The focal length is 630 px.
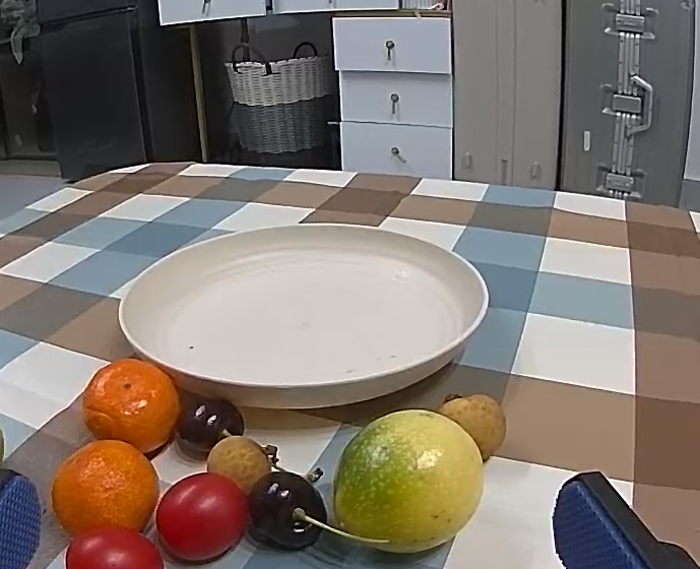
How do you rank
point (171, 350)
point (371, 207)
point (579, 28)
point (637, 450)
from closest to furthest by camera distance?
point (637, 450)
point (171, 350)
point (371, 207)
point (579, 28)

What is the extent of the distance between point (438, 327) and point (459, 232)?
17.5 cm

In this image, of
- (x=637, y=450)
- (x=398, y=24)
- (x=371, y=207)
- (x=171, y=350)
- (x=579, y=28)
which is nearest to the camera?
(x=637, y=450)

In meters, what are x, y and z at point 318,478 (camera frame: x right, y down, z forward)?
(-0.013, 0.084, 0.261)

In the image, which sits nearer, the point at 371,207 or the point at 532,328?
the point at 532,328

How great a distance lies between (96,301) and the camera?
43.2cm

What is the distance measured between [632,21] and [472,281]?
2077 millimetres

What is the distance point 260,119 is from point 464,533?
8.248 feet

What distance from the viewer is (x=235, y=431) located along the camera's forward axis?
282 millimetres

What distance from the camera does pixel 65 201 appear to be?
0.664 m

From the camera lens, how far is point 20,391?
0.327 m

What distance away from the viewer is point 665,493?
24.5 cm

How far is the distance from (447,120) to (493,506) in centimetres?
231.3

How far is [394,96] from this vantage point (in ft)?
8.007

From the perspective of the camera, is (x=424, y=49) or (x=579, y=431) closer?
(x=579, y=431)

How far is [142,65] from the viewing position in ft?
8.119

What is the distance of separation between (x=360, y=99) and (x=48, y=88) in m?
1.540

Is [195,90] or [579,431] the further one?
[195,90]

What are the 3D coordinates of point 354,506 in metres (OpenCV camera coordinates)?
(0.002, 0.079, 0.212)

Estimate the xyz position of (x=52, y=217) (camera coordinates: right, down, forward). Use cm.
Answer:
(-31.5, -7.3, 60.9)

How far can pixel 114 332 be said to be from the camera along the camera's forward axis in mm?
390

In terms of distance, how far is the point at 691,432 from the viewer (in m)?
0.282

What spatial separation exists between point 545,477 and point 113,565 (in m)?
0.185
